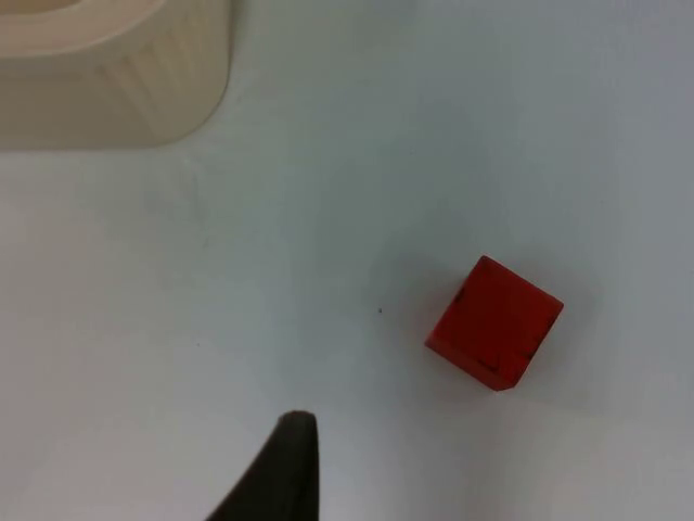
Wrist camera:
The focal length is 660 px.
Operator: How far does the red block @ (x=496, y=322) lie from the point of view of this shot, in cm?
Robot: about 33.6 centimetres
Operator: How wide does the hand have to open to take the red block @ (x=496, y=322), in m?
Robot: about 0.049 metres
